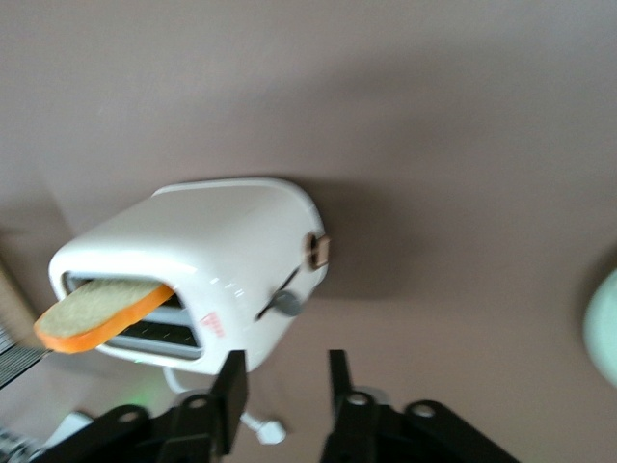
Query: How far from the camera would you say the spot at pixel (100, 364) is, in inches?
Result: It's roughly 29.5 in from the lens.
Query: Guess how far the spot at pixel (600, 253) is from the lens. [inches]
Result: About 12.1 in.
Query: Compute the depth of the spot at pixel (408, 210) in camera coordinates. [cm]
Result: It's roughly 35.5 cm from the lens.
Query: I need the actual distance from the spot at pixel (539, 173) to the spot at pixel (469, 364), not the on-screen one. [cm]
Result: I get 22.4 cm.
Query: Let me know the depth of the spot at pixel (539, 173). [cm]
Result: I'd estimate 29.8 cm.
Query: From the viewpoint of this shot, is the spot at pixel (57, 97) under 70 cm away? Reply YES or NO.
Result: YES
